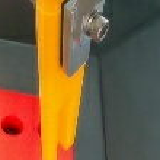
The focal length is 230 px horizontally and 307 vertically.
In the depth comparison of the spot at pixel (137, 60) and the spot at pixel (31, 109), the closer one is the spot at pixel (31, 109).
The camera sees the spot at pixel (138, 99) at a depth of 0.47 metres.
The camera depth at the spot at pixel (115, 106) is 0.49 metres.
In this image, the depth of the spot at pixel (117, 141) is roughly 0.46 metres.
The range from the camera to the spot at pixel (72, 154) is 0.39 metres.
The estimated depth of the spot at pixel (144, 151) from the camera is 0.43 metres.
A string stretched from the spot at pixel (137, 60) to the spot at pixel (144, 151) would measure 0.15 metres.
